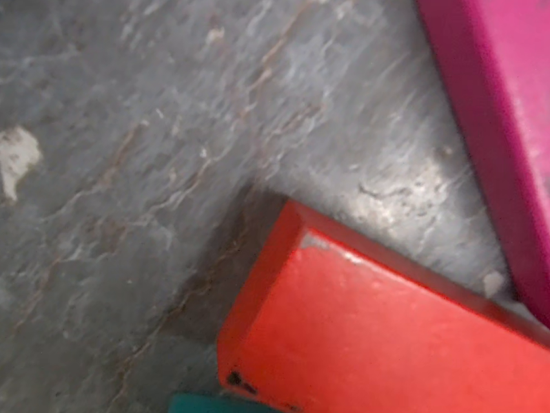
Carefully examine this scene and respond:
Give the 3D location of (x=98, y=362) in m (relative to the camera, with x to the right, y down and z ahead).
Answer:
(-0.036, 0.029, 0.081)

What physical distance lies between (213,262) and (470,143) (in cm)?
4.8

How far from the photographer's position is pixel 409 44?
0.075 metres

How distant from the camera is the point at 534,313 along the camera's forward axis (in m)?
0.087

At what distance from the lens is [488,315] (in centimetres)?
7.5

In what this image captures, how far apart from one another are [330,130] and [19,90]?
5.2 centimetres

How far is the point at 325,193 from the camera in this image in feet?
0.261

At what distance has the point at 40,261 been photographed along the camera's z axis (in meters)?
0.074

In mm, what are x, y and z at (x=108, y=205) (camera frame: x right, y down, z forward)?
(-30, 0, 74)

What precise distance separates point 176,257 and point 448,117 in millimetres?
53

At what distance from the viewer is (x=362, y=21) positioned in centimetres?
7.3

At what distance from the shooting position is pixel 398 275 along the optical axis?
6.9 centimetres

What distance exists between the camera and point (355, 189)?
0.080 m

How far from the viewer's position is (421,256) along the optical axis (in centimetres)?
8.6

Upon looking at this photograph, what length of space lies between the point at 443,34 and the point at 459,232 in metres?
0.034

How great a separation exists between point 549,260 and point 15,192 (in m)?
0.088

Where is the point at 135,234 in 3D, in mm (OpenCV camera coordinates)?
(-26, 5, 76)
